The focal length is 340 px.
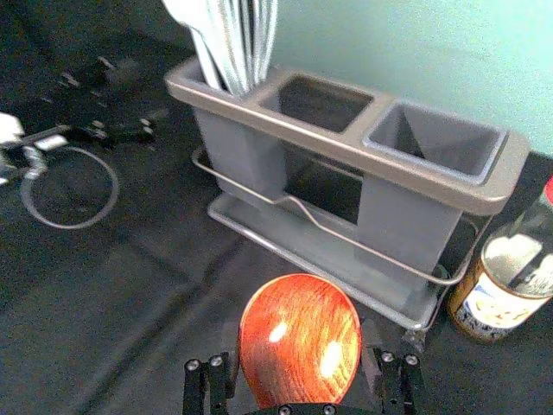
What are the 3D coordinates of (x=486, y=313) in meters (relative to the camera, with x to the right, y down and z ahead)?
(0.143, 0.071, 0.229)

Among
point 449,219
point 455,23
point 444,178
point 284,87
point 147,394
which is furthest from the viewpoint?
point 455,23

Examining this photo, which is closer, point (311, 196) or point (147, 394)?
point (147, 394)

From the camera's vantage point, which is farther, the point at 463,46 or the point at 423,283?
the point at 463,46

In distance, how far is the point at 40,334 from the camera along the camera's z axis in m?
0.314

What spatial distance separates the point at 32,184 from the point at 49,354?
23.3cm

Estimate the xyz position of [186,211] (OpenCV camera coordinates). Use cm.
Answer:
(-10.0, 0.3, 37.9)

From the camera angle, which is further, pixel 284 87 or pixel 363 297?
pixel 363 297

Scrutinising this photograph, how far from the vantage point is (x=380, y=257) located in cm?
25.0

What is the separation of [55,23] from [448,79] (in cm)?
75.7

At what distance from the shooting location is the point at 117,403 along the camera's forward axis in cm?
27.0

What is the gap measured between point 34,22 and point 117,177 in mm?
389

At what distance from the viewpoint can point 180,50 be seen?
0.659 metres

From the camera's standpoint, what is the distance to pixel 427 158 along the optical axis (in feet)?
0.720

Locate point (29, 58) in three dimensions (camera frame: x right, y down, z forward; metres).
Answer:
(-0.435, -0.265, 0.596)

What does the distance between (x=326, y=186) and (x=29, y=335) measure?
328mm

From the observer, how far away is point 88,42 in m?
0.651

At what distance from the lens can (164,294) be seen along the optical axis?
1.055ft

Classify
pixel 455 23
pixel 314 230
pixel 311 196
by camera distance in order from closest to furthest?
pixel 314 230 → pixel 311 196 → pixel 455 23

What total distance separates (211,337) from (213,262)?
73mm

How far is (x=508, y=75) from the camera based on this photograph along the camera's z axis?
0.627m

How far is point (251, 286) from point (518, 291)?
0.670 feet

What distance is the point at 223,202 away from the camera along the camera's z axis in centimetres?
36.7
